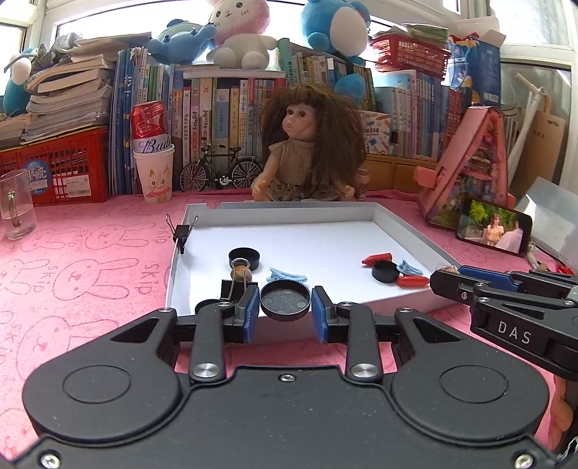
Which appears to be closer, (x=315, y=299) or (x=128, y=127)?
(x=315, y=299)

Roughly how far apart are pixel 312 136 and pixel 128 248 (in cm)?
33.0

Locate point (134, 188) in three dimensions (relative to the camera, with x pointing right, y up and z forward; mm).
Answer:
(-305, 78, 470)

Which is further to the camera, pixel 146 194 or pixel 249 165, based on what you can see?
pixel 249 165

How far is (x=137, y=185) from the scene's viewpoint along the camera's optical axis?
468 mm

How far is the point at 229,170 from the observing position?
1.704ft

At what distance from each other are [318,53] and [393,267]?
0.492m

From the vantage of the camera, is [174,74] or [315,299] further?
[174,74]

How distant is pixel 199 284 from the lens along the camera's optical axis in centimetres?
24.8

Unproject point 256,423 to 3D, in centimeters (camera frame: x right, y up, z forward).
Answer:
(-0.6, -3.9, 4.3)

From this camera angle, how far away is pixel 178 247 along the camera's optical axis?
266 mm

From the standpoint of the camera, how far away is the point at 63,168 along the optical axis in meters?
0.388

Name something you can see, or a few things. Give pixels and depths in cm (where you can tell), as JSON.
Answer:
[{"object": "phone", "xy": [493, 231], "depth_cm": 37.9}, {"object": "glass mug", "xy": [16, 206]}, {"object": "binder clip", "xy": [237, 285], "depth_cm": 23.2}, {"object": "toy bicycle", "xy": [220, 171], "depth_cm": 52.0}, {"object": "black round cap", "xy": [285, 299], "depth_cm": 16.4}, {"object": "paper cup", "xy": [154, 159], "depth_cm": 40.0}]

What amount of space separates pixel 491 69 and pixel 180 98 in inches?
32.79

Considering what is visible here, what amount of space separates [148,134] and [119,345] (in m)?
0.410

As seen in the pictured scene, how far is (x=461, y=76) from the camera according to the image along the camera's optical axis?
572mm

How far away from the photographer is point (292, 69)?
0.497 m

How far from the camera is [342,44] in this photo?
1.665 ft
